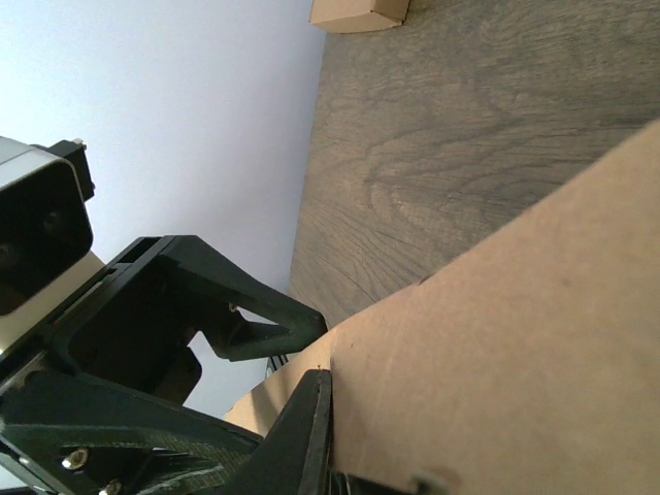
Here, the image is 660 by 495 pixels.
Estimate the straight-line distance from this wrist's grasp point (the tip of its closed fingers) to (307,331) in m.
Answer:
0.066

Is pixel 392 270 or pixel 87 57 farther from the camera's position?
pixel 87 57

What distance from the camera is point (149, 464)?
14.6 centimetres

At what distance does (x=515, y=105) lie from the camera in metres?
0.219

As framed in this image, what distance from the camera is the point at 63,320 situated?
144 millimetres

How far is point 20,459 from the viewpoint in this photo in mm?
133

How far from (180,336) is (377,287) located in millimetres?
196

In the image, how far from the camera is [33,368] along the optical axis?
0.130 m

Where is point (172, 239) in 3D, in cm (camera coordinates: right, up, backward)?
(-7.1, 0.3, -18.2)

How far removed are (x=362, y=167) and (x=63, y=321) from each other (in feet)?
1.005

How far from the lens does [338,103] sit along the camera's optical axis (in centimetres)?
47.6

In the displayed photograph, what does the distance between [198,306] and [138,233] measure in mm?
464

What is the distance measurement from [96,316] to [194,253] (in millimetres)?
46

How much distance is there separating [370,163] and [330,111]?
150 mm

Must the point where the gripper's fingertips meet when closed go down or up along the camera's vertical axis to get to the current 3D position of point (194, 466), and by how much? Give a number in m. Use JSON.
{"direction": "down", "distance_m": 0.037}

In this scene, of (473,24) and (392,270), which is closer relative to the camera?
(473,24)

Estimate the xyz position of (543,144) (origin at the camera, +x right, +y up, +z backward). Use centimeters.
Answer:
(10.8, 5.1, -20.0)

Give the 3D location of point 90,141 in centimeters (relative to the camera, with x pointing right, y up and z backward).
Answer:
(-32.1, 14.3, -53.9)

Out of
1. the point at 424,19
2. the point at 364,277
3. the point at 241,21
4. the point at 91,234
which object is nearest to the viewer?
the point at 91,234

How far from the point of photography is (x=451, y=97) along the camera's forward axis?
273mm

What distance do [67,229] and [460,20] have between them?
26.7 centimetres

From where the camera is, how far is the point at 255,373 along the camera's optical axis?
715 mm

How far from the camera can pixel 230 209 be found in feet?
2.045

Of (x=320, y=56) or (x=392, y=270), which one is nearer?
(x=392, y=270)

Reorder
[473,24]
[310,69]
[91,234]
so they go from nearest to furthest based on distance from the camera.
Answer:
[91,234], [473,24], [310,69]

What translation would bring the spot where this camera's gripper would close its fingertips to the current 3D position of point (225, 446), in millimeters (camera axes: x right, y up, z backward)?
(-29, -19, -13)

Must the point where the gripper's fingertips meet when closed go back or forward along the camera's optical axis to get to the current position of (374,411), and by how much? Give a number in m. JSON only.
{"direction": "back", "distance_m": 0.025}
